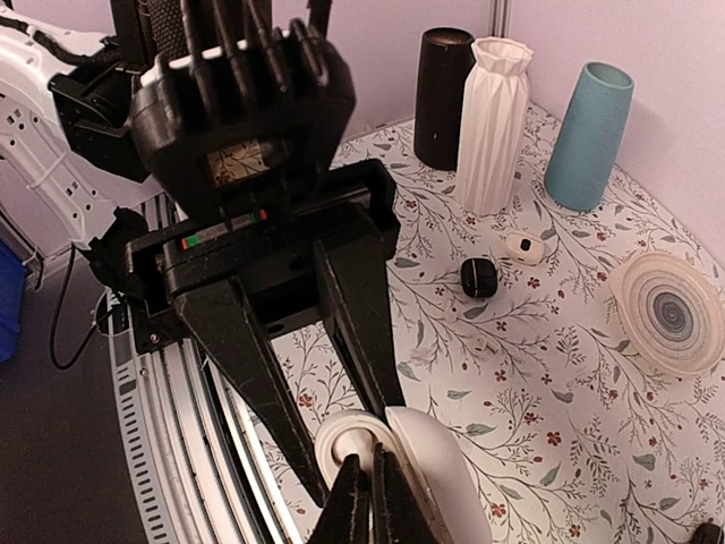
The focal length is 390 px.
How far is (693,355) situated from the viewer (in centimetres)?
36.1

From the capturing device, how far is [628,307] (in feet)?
1.358

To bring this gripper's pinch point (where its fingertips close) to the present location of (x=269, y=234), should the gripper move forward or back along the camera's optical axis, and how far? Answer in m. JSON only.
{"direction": "forward", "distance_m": 0.024}

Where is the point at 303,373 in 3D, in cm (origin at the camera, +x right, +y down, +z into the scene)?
(-6.9, 11.6, 42.1)

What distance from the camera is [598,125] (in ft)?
1.322

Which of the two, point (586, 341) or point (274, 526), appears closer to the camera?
point (274, 526)

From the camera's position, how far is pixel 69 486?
0.338m

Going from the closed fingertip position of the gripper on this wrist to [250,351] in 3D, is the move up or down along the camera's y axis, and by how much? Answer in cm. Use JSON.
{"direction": "up", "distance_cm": 2.9}

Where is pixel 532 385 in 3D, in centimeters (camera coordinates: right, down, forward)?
(18.6, 12.8, 38.5)

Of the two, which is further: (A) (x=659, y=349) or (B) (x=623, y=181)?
(B) (x=623, y=181)

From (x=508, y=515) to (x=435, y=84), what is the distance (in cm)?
52.2

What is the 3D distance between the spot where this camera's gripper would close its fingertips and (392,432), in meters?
0.013

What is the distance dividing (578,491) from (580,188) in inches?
15.68

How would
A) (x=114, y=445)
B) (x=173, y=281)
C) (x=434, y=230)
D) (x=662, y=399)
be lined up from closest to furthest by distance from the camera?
(x=173, y=281) < (x=662, y=399) < (x=114, y=445) < (x=434, y=230)

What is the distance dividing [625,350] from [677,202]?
1.000 ft

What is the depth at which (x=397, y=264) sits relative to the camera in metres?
0.497

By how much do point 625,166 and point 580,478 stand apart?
1.740ft

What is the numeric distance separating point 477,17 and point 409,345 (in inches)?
25.94

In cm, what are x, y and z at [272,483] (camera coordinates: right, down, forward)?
(-9.4, 22.0, 35.0)

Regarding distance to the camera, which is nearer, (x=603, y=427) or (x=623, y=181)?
(x=603, y=427)

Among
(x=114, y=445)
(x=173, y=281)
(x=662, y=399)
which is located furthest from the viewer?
(x=114, y=445)

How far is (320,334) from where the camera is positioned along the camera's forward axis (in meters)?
0.445

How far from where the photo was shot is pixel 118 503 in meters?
0.330

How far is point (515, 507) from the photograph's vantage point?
31.2 cm

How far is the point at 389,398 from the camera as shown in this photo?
0.112m

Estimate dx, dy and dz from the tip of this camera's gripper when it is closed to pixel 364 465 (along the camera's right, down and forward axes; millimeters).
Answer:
(-1, 2, 6)

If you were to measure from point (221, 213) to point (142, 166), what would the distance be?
0.126 metres
